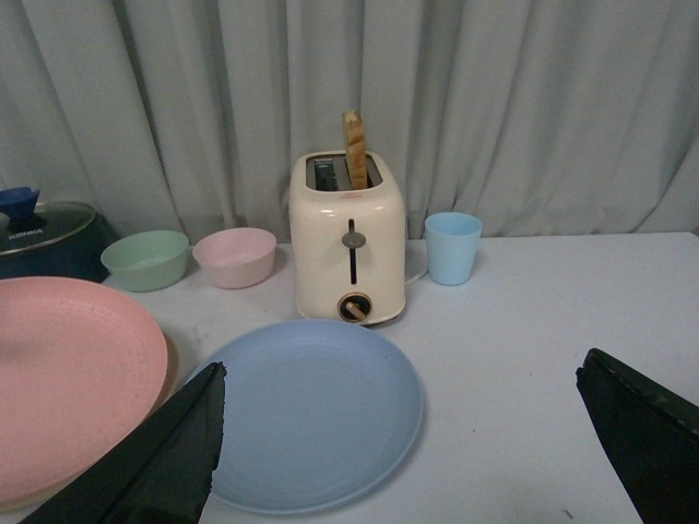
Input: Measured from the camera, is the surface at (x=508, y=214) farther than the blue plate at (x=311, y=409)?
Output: yes
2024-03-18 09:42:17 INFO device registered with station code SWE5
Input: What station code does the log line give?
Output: The station code is SWE5.
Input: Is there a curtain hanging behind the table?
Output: Yes, a pale grey curtain hangs behind the table.
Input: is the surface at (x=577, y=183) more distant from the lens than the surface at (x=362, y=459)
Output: yes
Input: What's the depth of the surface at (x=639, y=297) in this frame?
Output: Depth: 0.573 m.
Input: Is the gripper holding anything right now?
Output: No, the gripper is open and doesn't seem to be holding anything.
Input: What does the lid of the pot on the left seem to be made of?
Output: It seems to be made of glass with a metal rim.
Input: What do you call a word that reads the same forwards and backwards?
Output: A palindrome
